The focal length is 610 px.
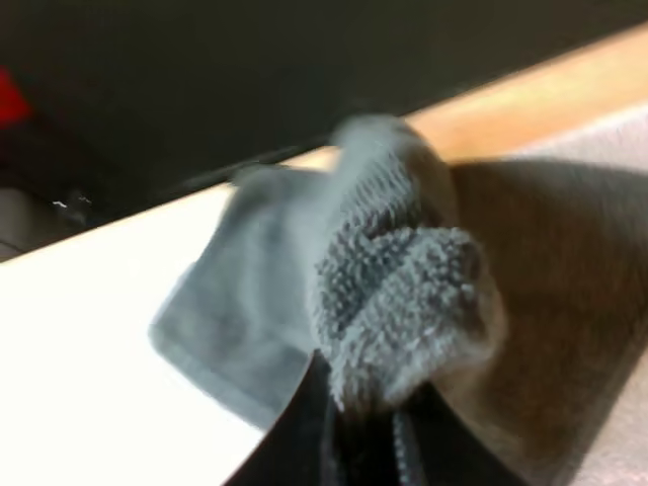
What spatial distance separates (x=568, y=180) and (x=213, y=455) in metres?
0.272

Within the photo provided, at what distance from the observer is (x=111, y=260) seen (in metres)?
0.488

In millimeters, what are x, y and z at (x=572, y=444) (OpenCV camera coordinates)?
(121, 96, 311)

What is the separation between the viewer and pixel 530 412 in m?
0.322

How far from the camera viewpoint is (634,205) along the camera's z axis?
338 mm

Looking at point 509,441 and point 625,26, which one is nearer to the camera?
point 509,441

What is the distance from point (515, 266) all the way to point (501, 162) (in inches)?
2.67

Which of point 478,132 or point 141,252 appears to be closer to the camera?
point 478,132

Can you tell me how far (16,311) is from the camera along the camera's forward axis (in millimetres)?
509

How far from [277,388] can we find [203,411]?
0.059m

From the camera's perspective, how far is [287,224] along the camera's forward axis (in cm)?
41.2

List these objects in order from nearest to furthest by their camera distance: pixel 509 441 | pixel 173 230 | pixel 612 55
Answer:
1. pixel 509 441
2. pixel 612 55
3. pixel 173 230

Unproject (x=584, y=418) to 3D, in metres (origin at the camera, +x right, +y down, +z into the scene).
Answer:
(0.127, 0.084, 0.313)

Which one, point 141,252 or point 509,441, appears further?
point 141,252

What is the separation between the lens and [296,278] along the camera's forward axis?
390 mm

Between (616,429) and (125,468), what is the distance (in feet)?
0.990

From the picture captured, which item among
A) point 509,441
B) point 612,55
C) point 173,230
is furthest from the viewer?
point 173,230

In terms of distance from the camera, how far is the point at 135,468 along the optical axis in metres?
0.409

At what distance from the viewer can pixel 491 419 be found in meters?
0.328

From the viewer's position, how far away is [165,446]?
406mm

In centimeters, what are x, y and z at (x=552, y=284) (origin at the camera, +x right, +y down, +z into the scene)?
(12.1, 1.7, 33.9)

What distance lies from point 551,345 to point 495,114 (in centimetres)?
15.9

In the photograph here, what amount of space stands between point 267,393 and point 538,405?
15.9 cm
